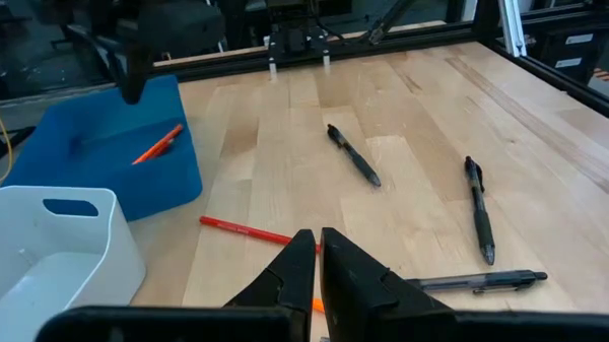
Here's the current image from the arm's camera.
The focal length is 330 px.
- Should a hand pushing the black pen at <335, 135> toward the gripper rest on its left side, camera's view?
= no
- In standard image pixel coordinates, would the check x(the black pen at <335, 135>) < x(the orange pencil at <158, 147>) pass?
= no
- If the photo were mistakenly rotated 180 degrees and then flipped left-to-right, which side of centre would the red pencil at <208, 221> be on, left or right?
= left
- If you rotated this photo by 180 degrees, would the red pencil at <208, 221> be the higher of the two, compared with the orange pencil at <158, 147>?
= yes
